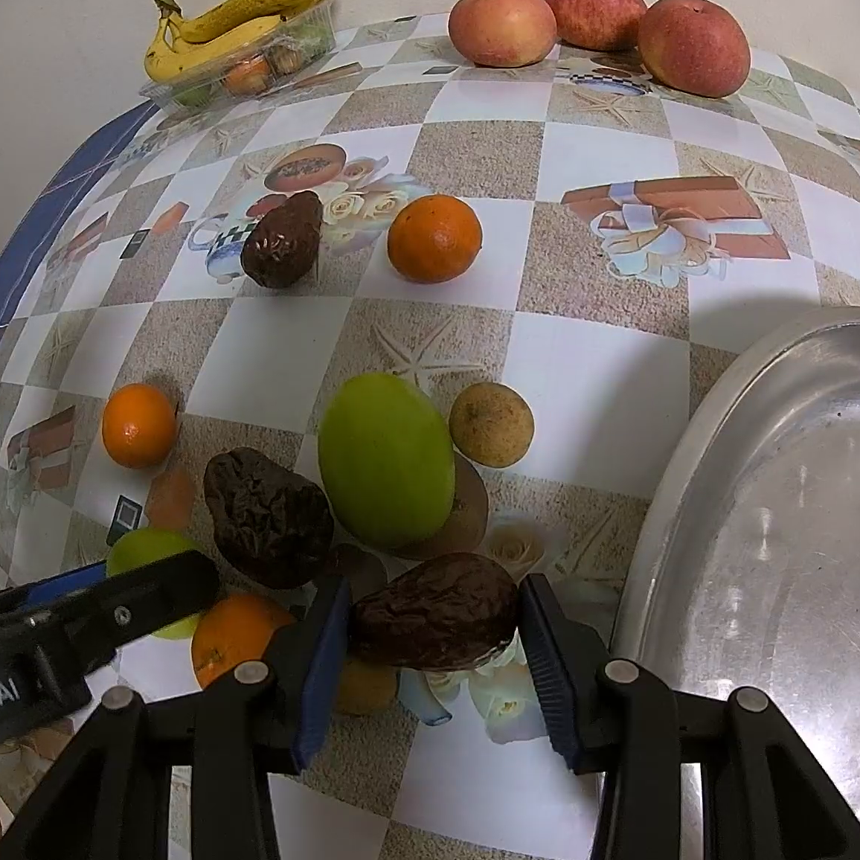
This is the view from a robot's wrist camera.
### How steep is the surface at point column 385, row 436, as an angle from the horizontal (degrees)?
Around 15 degrees.

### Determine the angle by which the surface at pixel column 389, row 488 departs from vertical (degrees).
Around 63 degrees.

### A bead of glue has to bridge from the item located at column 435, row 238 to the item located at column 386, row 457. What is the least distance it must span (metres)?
Around 0.05 m.

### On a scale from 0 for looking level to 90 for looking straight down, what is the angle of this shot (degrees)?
Around 66 degrees.

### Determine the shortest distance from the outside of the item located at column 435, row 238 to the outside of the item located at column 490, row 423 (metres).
Around 0.05 m.

